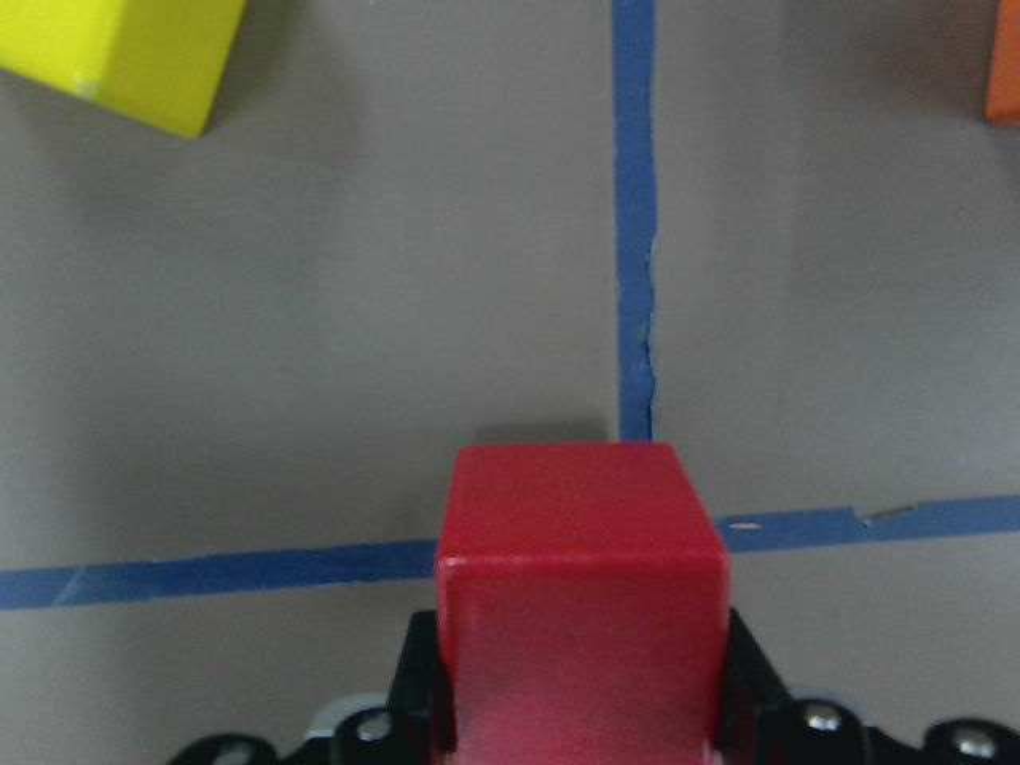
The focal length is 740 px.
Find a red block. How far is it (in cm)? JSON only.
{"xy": [582, 569], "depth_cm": 12.6}
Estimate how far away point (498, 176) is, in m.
0.168
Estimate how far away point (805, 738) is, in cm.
10.6
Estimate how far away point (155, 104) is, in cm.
13.5
